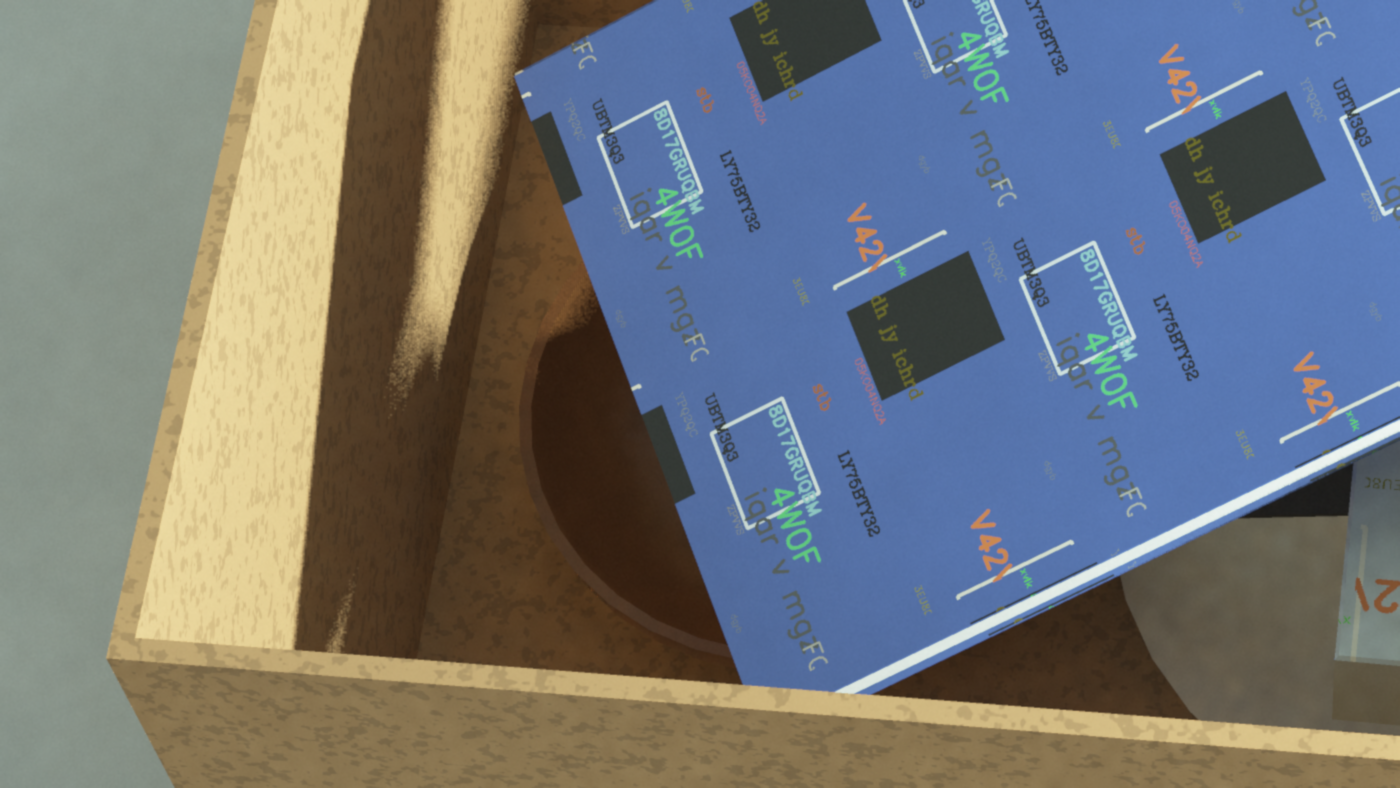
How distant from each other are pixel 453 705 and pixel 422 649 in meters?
0.243

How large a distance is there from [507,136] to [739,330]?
9.23 inches

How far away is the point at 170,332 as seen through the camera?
1.240 m

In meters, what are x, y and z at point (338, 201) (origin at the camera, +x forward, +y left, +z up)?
(1.074, 0.082, 0.043)

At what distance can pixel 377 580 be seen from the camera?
113.3 centimetres

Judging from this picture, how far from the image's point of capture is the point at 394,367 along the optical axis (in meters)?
1.135

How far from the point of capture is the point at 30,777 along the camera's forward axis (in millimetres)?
1181

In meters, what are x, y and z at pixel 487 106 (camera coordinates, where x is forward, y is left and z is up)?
(1.213, 0.054, 0.073)

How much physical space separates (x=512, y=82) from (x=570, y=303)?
0.296 feet

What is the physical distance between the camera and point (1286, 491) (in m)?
0.975

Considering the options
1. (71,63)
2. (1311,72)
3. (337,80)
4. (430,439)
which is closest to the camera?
(1311,72)

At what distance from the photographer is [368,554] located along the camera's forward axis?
1.122m

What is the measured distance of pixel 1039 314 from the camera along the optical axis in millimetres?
993

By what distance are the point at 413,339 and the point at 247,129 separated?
16.2 centimetres

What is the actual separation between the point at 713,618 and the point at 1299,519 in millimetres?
145

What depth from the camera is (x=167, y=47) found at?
4.214 feet

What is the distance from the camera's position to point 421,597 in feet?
3.864

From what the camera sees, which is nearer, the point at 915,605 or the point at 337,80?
the point at 915,605

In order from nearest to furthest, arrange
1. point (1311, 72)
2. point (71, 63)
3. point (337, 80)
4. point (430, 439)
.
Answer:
1. point (1311, 72)
2. point (337, 80)
3. point (430, 439)
4. point (71, 63)

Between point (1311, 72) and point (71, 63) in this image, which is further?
point (71, 63)

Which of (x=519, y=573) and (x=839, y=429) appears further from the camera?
(x=519, y=573)

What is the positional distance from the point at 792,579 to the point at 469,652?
0.639 ft

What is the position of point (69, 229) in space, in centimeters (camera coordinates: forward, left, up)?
(125.9, 16.7, 4.4)
